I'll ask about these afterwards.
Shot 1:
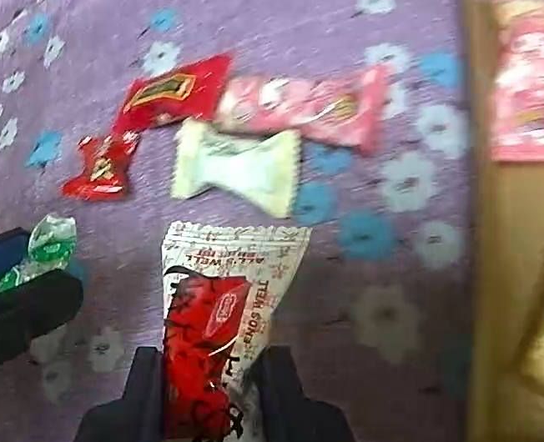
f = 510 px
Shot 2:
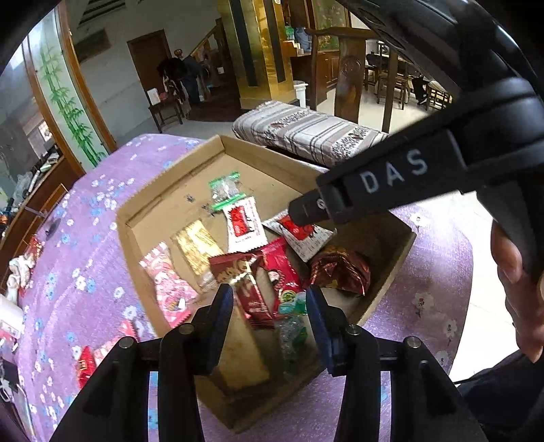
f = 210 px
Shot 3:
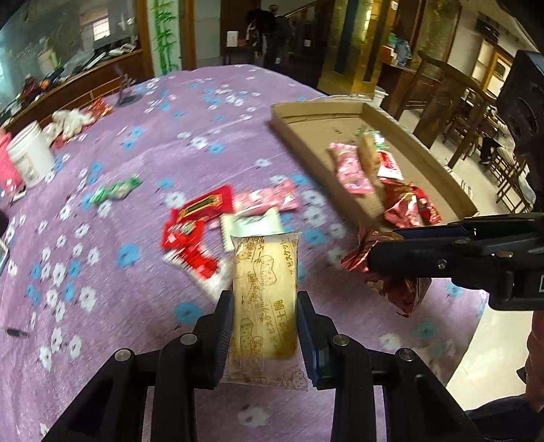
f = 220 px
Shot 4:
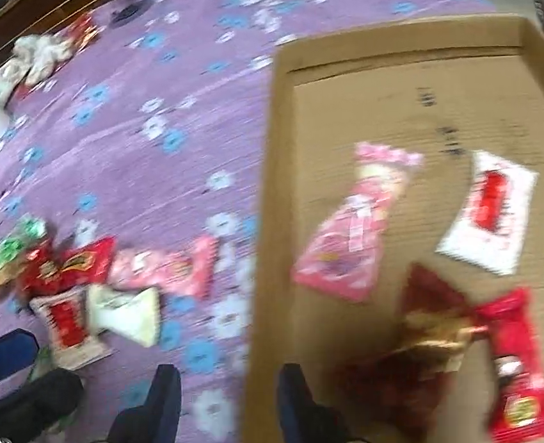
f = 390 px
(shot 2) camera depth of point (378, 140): 569 millimeters.
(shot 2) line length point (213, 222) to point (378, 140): 614 millimeters.
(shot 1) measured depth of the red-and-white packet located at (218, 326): 116 millimeters.
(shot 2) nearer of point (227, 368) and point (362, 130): Point (227, 368).
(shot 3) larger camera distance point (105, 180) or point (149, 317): Point (105, 180).
